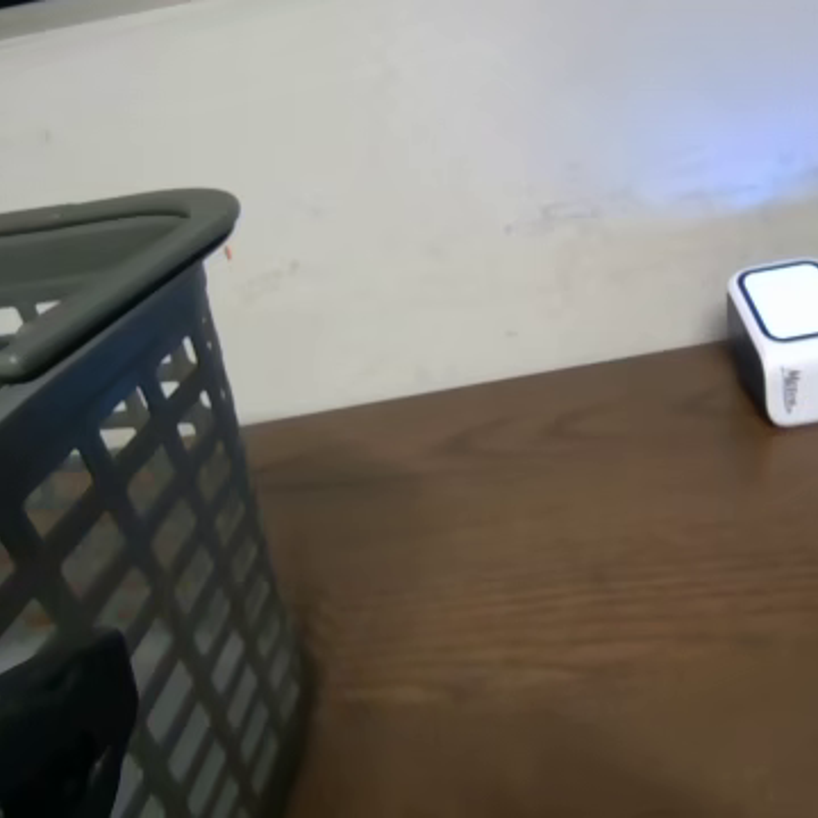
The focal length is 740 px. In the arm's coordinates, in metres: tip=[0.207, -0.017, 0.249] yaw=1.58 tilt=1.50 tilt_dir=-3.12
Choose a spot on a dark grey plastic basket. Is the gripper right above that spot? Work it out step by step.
Dark grey plastic basket: at (5, 496)
Going straight down, the gripper lands: below the image
Offset right in the image ~ -0.120 m
Offset up in the image ~ 0.078 m
Image right, in the arm's axes = (cos(yaw), sin(yaw)) = (cos(1.58), sin(1.58)) = (-0.009, 1.000)
Image up, in the arm's axes = (-sin(yaw), cos(yaw)) = (-1.000, -0.009)
Move = offset right * image right + offset up * image up = -0.120 * (-0.009, 1.000) + 0.078 * (-1.000, -0.009) = (-0.077, -0.121) m
Goal = tip + move = (0.207, -0.017) + (-0.077, -0.121) = (0.130, -0.138) m
Distance to move = sqrt((-0.077)**2 + (-0.121)**2) = 0.143 m
Lined up (within 0.02 m)? 0.143 >= 0.02, so no
